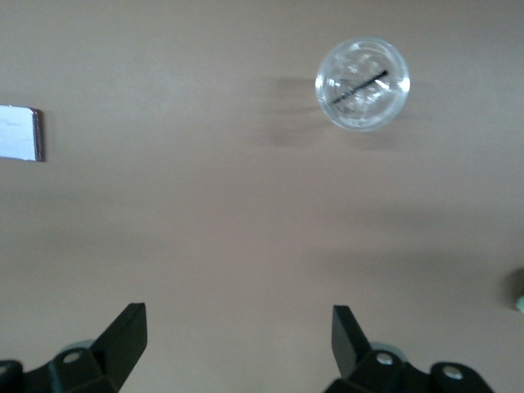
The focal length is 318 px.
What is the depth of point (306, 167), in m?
0.51
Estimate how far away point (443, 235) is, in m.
0.51
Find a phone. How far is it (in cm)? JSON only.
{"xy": [19, 133], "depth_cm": 51.7}
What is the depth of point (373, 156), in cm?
49.7
